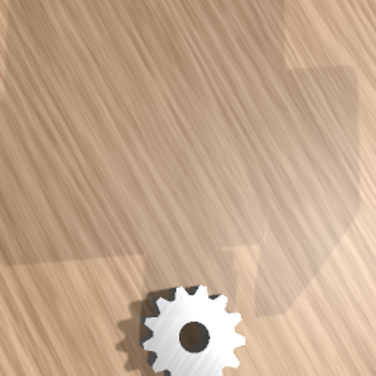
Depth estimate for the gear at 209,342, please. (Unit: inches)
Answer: Around 5.4 inches.
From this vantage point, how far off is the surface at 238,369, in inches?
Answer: Around 5.8 inches.
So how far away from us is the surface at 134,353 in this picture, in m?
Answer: Around 0.143 metres.
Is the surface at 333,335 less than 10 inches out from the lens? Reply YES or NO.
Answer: YES.
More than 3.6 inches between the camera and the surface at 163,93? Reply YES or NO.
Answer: YES.
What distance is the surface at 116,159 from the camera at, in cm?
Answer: Around 15.4 centimetres.
